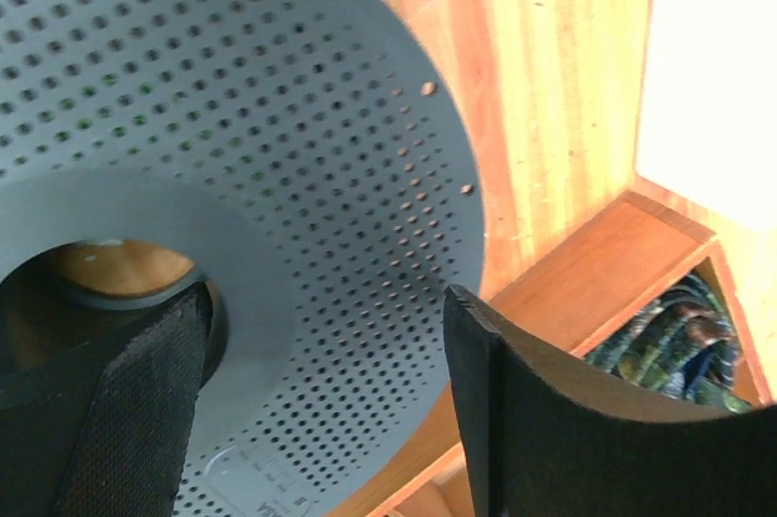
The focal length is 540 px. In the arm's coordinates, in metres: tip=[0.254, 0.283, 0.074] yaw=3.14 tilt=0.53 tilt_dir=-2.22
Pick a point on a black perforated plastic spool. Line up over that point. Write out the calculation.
Black perforated plastic spool: at (190, 58)
Where the gripper would land: (328, 297)
Error right in the image ≈ -0.029 m
Error up in the image ≈ 0.067 m
Image right, in the arm's axes = (cos(yaw), sin(yaw)) = (cos(3.14), sin(3.14)) = (-1.000, 0.002)
Image up, in the arm's axes = (-sin(yaw), cos(yaw)) = (-0.002, -1.000)
Move = error right * image right + error up * image up = -0.029 * (-1.000, 0.002) + 0.067 * (-0.002, -1.000) = (0.029, -0.067) m
Target = tip + move = (0.254, 0.283) + (0.029, -0.067) = (0.283, 0.216) m
Distance to move = sqrt(0.029^2 + (-0.067)^2) = 0.073 m
Lined up to begin with (within 0.02 m)? 0.073 >= 0.02, so no
